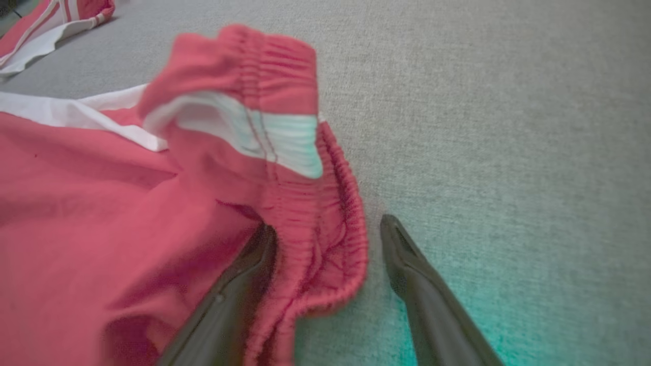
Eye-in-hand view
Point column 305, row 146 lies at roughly 7.5 centimeters from the camera.
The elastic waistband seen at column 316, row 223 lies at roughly 8.8 centimeters from the camera.
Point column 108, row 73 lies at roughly 19.8 centimeters from the camera.
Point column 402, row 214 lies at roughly 10.2 centimeters from the camera.
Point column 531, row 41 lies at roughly 13.8 centimeters from the camera.
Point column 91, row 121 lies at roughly 12.8 centimeters from the camera.
